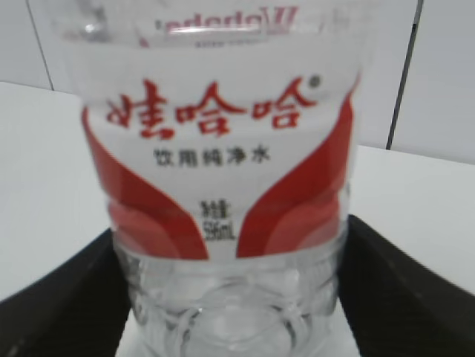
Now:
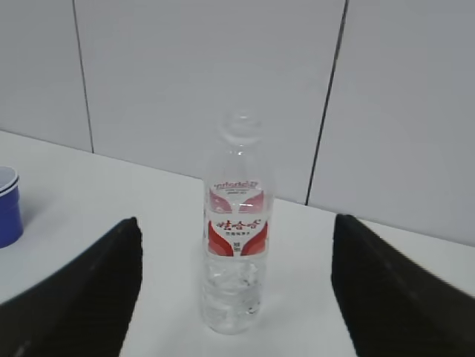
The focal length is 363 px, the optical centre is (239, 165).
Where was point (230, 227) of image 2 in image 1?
[170, 127]
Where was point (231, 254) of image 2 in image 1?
[200, 253]
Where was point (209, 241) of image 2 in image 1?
[107, 198]
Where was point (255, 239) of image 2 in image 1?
[297, 182]
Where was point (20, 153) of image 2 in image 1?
out of view
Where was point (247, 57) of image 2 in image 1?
out of view
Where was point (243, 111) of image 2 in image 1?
out of view
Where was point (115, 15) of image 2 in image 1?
out of view
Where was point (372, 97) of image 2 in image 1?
out of view
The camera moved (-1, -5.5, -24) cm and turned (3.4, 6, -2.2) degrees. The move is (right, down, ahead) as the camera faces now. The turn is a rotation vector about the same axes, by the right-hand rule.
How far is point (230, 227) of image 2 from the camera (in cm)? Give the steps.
Same point in image 1: (170, 127)
Lens distortion: small
With the camera's turn undone = (170, 127) rotated by (-3.4, -6, 2.2) degrees = (131, 145)
Parallax in x = 131 − 230 = -99 px
Pixels from centre = 131 − 239 = -108 px
Depth = (focal length × move right − pixels from centre × move ahead) / parallax = (363 × (-1) − (-108) × (-24)) / (-99) = (-363 − 2592) / (-99) = -2955 / (-99) = 29.8 cm
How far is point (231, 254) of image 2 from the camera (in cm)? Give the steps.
Same point in image 1: (200, 253)
Lens distortion: small
With the camera's turn undone = (200, 253) rotated by (-3.4, -6, 2.2) degrees = (156, 276)
Parallax in x = 156 − 231 = -75 px
Pixels from centre = 156 − 239 = -83 px
Depth = (focal length × move right − pixels from centre × move ahead) / parallax = (363 × (-1) − (-83) × (-24)) / (-75) = (-363 − 1992) / (-75) = -2355 / (-75) = 31.4 cm
